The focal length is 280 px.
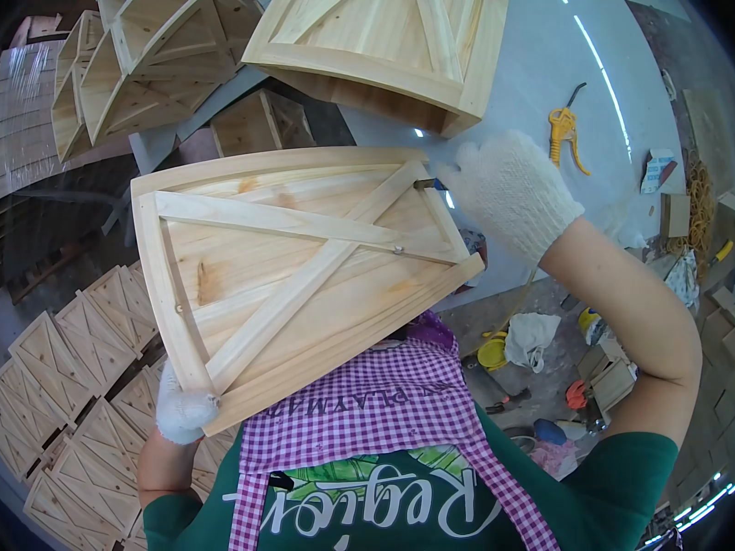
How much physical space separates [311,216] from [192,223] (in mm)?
114

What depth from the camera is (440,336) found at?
0.476 metres

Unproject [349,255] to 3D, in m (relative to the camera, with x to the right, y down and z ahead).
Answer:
(-0.018, -0.019, 0.277)

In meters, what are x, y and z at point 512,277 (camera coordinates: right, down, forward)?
(0.289, 0.002, 0.509)

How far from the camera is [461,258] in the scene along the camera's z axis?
352 mm

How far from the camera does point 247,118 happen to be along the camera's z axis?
0.856m

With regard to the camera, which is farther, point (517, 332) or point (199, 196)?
point (517, 332)

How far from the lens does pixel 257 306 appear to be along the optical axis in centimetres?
22.3

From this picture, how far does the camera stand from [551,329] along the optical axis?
54.3 centimetres

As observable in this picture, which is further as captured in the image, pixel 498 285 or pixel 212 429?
pixel 498 285

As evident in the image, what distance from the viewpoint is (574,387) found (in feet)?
1.983

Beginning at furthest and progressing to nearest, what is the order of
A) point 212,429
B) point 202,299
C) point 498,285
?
point 498,285
point 202,299
point 212,429

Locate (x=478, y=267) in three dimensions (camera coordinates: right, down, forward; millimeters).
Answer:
(150, -11, 363)

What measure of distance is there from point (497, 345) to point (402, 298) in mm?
413

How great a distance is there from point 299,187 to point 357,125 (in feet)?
0.760

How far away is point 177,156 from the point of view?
1.221 metres

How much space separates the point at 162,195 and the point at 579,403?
3.289 feet

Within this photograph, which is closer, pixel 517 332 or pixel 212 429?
pixel 212 429

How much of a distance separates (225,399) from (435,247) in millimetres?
283

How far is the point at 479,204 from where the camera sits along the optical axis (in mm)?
216

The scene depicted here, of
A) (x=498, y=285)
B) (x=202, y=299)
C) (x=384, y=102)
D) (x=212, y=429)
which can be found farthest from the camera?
(x=498, y=285)

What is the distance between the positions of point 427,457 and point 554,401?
2.382ft

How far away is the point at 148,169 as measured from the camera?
0.812 metres
